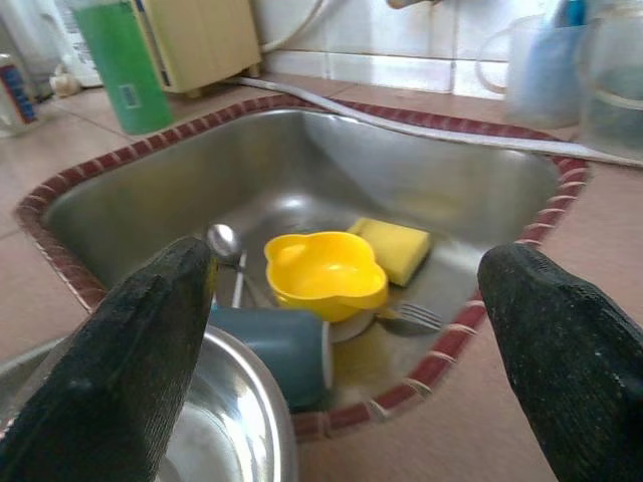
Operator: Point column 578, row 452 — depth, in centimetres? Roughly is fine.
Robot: Roughly 7cm from the viewpoint.
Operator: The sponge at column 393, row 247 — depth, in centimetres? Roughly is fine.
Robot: Roughly 44cm from the viewpoint.
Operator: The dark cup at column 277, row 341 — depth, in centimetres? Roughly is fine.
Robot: Roughly 30cm from the viewpoint.
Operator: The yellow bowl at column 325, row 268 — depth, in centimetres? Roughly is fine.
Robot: Roughly 42cm from the viewpoint.
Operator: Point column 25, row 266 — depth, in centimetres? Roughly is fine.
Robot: Roughly 27cm from the viewpoint.
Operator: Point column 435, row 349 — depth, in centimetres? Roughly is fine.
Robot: Roughly 18cm from the viewpoint.
